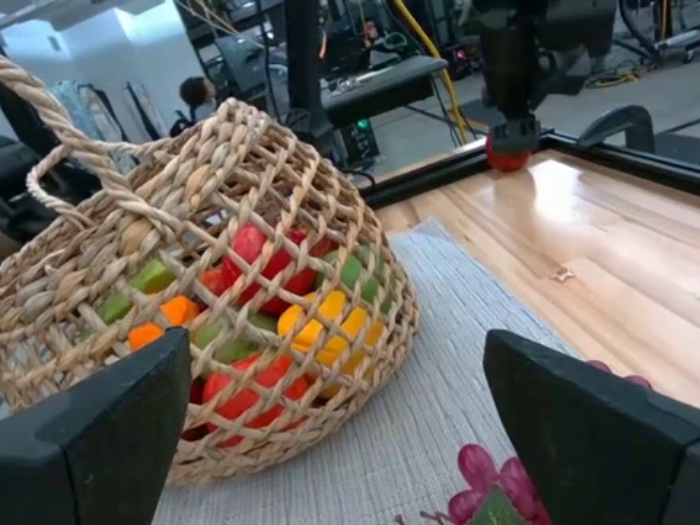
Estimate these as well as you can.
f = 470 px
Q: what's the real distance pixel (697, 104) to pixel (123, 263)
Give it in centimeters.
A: ~385.5 centimeters
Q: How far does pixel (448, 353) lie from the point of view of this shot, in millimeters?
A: ~388 millimeters
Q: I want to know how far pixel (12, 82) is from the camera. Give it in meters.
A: ~0.200 meters
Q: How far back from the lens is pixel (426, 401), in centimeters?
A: ~34.5 centimeters
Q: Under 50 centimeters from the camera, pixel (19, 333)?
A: yep
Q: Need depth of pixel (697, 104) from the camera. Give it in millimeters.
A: ~3178 millimeters
